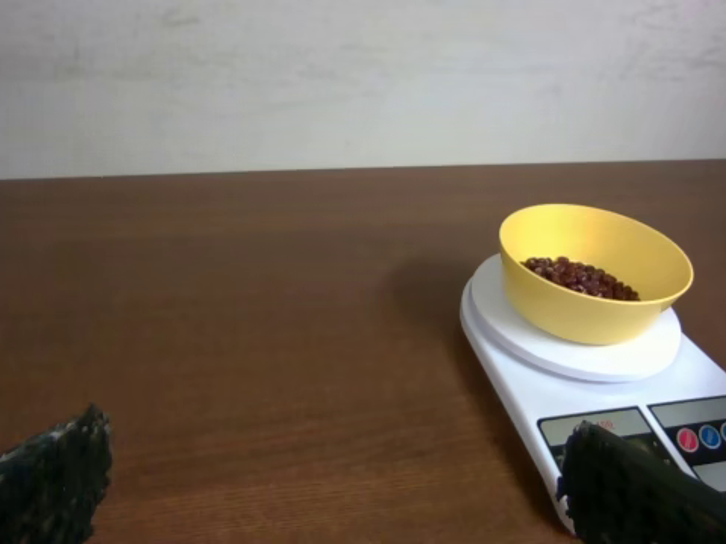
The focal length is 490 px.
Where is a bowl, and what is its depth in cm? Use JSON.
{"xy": [581, 233], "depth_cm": 37.1}
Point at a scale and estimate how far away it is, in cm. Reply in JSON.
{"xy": [642, 386], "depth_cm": 30.4}
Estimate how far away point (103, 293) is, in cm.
39.7
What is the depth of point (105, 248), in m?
0.452
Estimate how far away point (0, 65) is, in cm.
50.0
